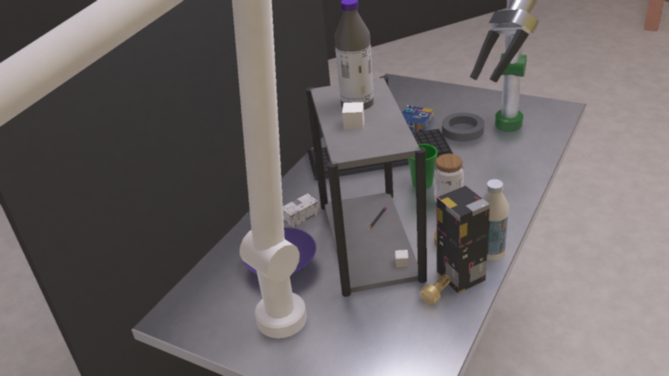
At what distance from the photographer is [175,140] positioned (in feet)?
5.371

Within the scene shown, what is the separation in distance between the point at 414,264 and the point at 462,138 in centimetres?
50.9

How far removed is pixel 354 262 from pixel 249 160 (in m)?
0.415

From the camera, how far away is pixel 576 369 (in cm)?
215.6

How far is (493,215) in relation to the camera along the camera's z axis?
1.318m

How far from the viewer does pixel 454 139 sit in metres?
1.771

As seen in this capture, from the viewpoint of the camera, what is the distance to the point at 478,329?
1237mm

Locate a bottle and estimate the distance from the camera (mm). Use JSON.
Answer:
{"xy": [354, 57], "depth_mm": 1244}

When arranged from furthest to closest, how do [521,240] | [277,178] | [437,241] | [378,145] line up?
1. [521,240]
2. [437,241]
3. [378,145]
4. [277,178]

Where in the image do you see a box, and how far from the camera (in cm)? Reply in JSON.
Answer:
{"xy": [300, 210], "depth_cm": 152.2}

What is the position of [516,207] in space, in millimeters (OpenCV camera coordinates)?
(411, 43, 1521)

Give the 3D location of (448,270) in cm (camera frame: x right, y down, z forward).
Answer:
(22.3, 16.2, 131.7)

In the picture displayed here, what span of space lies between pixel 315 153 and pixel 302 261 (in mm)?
242

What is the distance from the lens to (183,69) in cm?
160.9

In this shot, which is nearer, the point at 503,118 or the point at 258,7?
the point at 258,7

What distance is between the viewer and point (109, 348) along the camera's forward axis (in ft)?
5.211

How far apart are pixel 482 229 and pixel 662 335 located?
134.3 cm

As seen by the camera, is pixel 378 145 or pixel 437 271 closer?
pixel 378 145

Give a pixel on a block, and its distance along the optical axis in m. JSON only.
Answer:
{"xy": [402, 258], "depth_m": 1.357}

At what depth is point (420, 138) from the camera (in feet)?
5.788
